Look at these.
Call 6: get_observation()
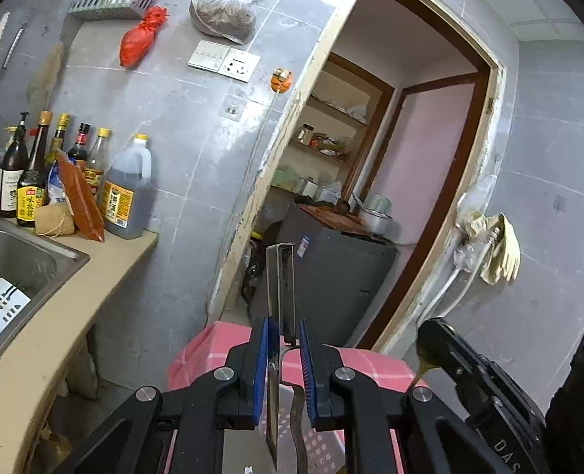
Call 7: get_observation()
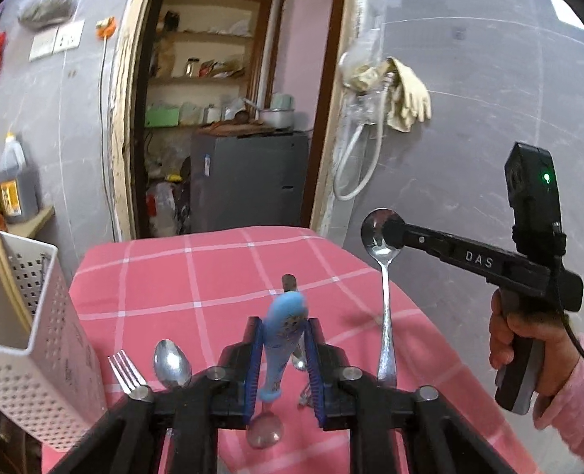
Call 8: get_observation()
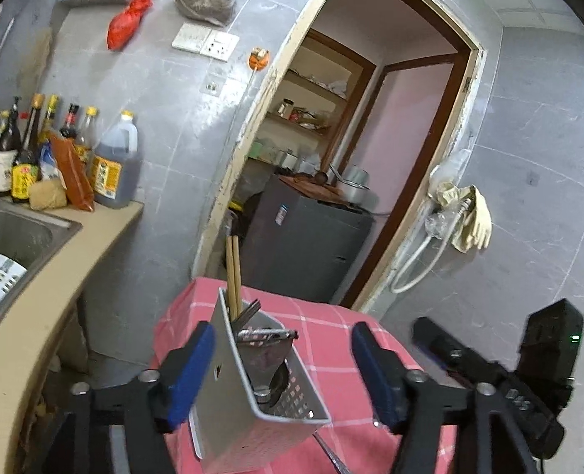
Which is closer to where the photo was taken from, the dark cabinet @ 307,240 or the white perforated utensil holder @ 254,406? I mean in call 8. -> the white perforated utensil holder
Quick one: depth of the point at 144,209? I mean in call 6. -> 562 mm
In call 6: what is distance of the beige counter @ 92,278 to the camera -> 355 mm
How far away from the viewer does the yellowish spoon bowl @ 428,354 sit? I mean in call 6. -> 127 mm
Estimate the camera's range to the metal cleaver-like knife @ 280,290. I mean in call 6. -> 124 mm
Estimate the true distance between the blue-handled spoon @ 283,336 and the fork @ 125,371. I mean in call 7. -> 201 mm
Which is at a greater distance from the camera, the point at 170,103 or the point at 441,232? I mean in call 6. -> the point at 441,232
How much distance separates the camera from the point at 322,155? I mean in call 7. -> 926 mm
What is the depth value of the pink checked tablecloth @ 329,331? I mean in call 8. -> 473 mm
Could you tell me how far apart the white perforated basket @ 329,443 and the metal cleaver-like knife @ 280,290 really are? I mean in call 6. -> 138 mm
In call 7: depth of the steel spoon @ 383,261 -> 220 mm
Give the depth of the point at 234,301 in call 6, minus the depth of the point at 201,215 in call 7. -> 372 mm
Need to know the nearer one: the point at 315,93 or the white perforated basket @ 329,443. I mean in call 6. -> the white perforated basket @ 329,443
